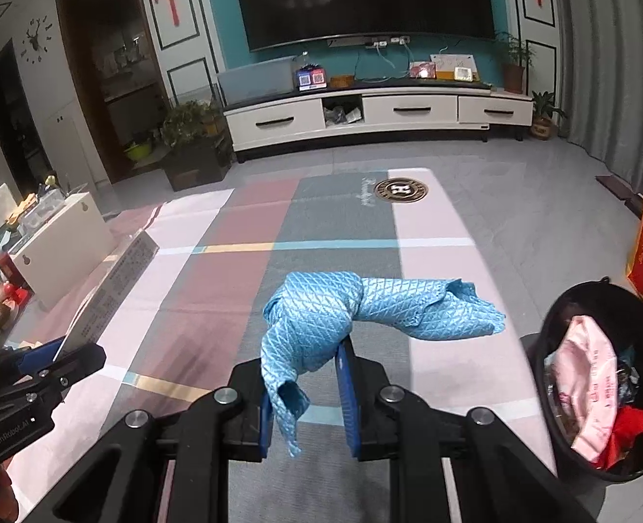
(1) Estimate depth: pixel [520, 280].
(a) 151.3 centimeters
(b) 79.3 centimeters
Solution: b
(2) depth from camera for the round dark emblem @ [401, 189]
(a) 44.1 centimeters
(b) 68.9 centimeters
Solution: a
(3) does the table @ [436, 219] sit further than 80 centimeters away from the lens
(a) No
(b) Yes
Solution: a
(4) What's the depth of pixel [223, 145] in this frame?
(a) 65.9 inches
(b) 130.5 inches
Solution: a
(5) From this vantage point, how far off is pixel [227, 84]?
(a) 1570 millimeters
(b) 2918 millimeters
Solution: a
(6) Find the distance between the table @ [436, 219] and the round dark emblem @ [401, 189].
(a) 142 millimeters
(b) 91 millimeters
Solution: b
